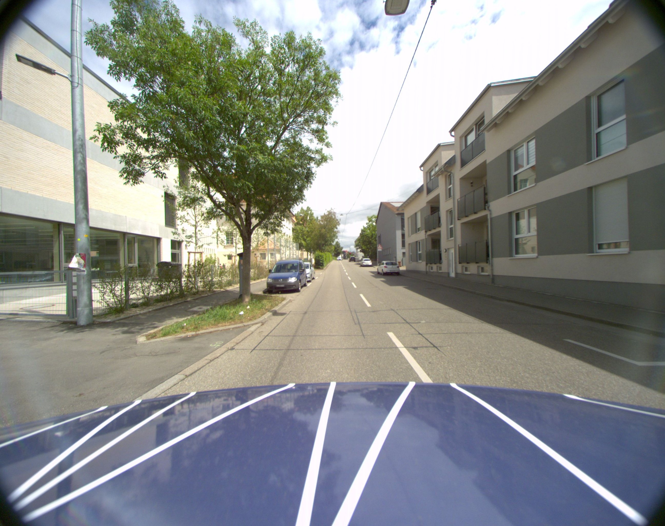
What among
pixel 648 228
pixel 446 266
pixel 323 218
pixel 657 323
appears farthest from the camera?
pixel 323 218

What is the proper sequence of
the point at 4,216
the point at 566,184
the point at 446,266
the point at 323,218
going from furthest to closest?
the point at 323,218, the point at 446,266, the point at 4,216, the point at 566,184

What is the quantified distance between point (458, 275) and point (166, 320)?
1595cm

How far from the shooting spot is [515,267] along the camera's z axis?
1056 cm

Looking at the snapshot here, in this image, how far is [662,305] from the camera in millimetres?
5793

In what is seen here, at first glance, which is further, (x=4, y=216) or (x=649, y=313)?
(x=4, y=216)

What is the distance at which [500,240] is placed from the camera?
11437mm

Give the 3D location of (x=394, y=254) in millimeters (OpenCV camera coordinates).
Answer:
(10728, -2024, 40907)

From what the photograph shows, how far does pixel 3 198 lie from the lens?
9034 mm

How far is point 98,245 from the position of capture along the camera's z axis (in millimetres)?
19261

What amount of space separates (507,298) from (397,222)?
31.2m

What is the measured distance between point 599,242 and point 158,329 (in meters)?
13.1

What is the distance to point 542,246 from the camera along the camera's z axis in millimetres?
9108

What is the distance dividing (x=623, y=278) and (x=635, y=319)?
1.36m

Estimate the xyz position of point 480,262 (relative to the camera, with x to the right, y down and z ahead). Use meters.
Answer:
(8.13, -0.16, 12.95)

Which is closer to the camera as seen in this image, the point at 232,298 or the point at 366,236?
the point at 232,298

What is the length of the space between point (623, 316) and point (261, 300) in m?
11.3

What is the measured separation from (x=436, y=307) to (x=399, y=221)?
32.9 m

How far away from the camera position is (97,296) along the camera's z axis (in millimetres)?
6365

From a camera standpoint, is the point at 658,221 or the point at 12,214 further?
the point at 12,214

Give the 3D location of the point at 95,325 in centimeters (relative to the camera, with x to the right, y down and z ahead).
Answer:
(-638, 159, 623)

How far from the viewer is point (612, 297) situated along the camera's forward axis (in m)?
6.85

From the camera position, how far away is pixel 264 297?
10.7 m
